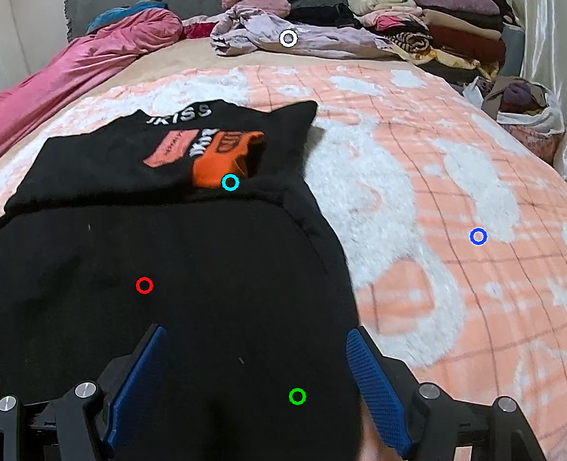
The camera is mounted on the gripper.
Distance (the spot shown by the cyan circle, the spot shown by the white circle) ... 82.4 cm
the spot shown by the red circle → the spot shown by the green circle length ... 12.0 cm
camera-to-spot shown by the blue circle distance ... 22.0 cm
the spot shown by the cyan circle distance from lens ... 25.2 cm
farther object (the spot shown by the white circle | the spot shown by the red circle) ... The spot shown by the white circle
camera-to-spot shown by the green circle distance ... 13.4 cm
